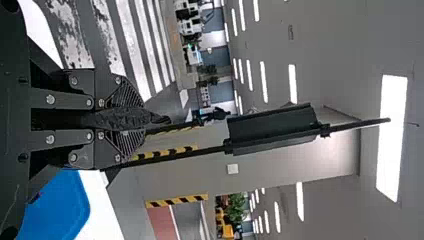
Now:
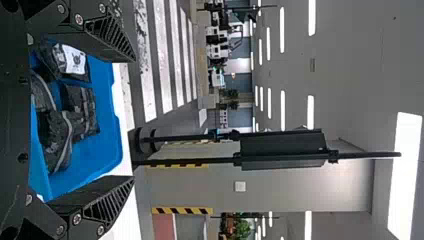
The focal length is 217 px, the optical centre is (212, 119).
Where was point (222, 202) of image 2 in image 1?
[216, 186]
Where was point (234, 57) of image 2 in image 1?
[208, 31]
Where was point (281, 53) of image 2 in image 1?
[256, 22]
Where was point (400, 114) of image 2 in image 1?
[385, 77]
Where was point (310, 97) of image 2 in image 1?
[291, 66]
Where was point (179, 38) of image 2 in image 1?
[146, 17]
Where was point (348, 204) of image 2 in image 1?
[337, 170]
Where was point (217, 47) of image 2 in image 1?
[189, 22]
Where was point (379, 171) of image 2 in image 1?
[365, 135]
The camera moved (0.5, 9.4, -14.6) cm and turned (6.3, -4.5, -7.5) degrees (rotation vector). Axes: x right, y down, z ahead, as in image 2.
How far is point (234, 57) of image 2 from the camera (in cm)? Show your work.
Match in image 1: (208, 31)
Lens distortion: small
With the camera's turn undone = (208, 31) rotated by (-6.3, 4.5, 7.5) degrees = (234, 59)
Disparity in y = 59 - 57 = 2 px, too small to triangulate
Estimated depth ~ 1110.6 cm
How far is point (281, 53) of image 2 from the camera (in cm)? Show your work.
Match in image 1: (256, 22)
Lens distortion: small
With the camera's turn undone = (256, 22) rotated by (-6.3, 4.5, 7.5) degrees = (282, 55)
Disparity in y = 55 - 53 = 2 px, too small to triangulate
Estimated depth ~ 665.0 cm
